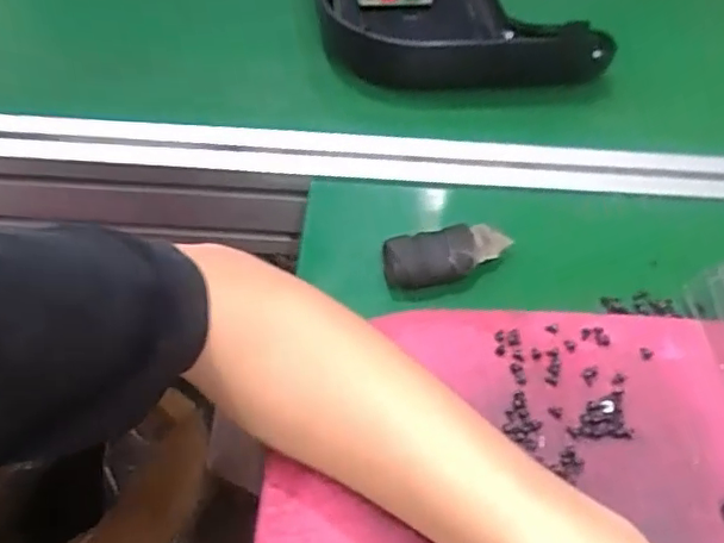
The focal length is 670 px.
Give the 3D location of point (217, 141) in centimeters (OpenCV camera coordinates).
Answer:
(-9.7, -8.7, 44.9)

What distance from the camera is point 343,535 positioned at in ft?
0.921

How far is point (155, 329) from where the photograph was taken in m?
0.275

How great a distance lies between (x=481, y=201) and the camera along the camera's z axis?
0.418m

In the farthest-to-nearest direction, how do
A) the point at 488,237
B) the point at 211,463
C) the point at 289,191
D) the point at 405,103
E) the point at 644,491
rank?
the point at 211,463
the point at 405,103
the point at 289,191
the point at 488,237
the point at 644,491

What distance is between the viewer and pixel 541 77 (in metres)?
0.506

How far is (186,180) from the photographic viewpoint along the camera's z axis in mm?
444

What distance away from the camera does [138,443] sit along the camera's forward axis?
1.006 m

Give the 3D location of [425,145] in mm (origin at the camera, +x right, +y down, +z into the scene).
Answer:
(42, -84, 448)

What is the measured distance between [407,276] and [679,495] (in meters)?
0.166

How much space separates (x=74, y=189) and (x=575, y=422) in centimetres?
35.6

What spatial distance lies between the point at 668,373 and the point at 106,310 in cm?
26.3

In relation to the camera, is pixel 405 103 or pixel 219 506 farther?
pixel 219 506

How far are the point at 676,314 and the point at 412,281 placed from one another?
145mm

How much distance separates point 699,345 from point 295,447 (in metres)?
0.214

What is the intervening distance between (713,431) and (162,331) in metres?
0.253

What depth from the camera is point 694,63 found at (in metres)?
1.095

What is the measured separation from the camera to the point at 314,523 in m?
0.285

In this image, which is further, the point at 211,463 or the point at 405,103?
the point at 211,463

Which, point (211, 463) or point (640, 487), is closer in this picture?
point (640, 487)

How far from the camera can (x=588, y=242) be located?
41.5 cm

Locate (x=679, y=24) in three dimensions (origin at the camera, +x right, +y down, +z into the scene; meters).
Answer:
(0.491, -0.383, 1.040)

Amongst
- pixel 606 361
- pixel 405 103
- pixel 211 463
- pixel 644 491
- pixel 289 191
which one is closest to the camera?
pixel 644 491
